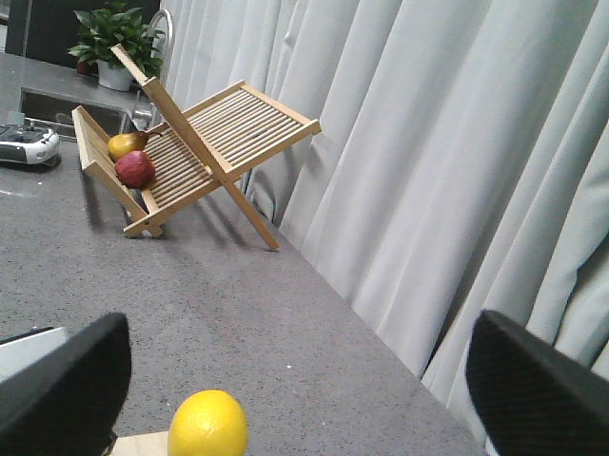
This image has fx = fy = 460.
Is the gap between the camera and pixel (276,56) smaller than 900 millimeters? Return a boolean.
false
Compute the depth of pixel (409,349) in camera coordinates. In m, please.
roughly 0.686 meters
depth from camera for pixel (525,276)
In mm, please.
roughly 540 millimeters
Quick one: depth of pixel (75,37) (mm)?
roughly 2054 millimeters
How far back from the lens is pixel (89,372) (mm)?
roughly 92 millimeters
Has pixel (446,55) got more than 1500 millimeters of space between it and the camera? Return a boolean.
false
